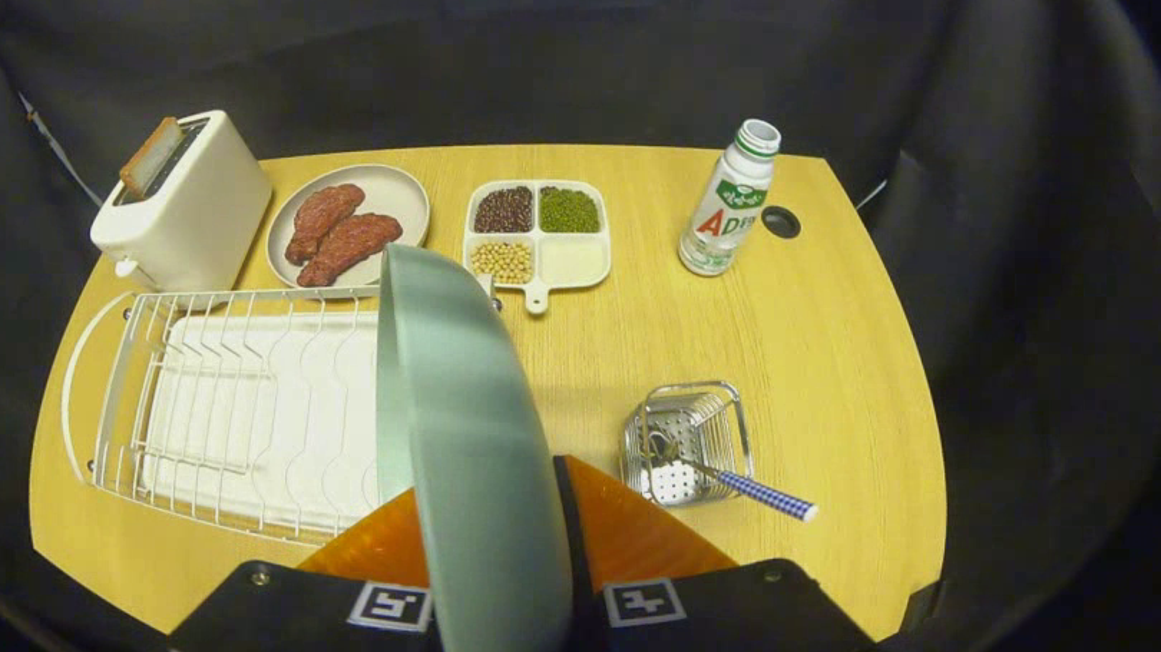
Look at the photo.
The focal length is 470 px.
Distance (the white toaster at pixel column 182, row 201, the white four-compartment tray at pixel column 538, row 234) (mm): 377
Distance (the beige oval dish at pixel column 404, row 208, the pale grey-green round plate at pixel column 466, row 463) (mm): 490
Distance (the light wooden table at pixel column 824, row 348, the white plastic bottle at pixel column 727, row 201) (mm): 221
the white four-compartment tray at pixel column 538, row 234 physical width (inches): 6
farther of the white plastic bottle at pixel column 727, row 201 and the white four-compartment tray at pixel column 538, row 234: white four-compartment tray
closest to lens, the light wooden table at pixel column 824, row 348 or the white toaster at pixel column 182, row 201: white toaster
